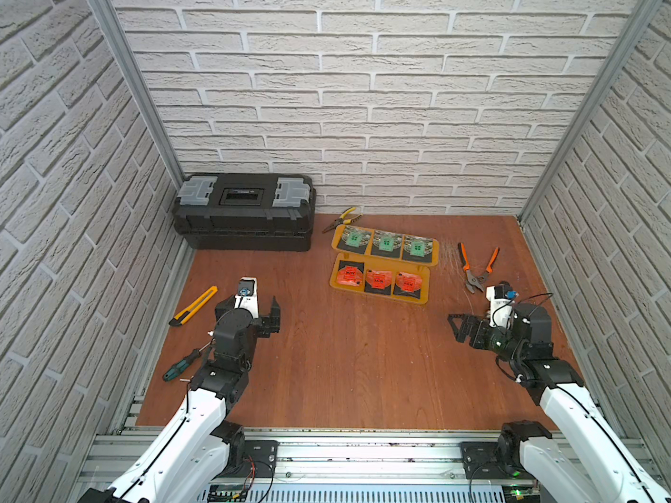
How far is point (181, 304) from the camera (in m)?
1.000
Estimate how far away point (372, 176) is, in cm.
114.6
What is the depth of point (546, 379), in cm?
57.4
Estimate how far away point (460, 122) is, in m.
0.997
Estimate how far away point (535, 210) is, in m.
1.202
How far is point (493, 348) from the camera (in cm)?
71.8
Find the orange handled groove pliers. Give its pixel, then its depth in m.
(473, 282), 1.044 m
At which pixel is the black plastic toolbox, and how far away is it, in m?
(255, 212), 1.009 m
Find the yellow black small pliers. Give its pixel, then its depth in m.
(345, 218), 1.220 m
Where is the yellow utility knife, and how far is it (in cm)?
(203, 300), 99.8 cm
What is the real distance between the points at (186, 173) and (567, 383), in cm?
114.3
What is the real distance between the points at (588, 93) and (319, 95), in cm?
71.7
